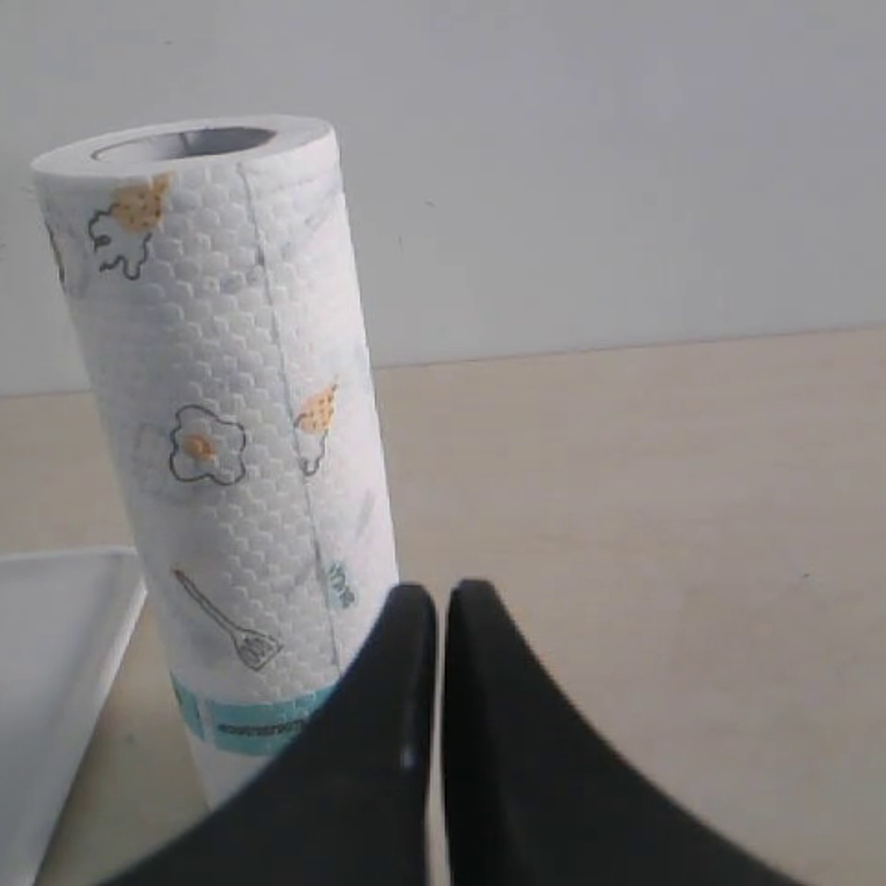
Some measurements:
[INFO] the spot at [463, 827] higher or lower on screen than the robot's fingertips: lower
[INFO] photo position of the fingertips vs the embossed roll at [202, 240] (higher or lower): lower
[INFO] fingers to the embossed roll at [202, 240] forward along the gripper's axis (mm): 121
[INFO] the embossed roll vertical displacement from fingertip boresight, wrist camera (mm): 32 up
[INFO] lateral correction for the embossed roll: left
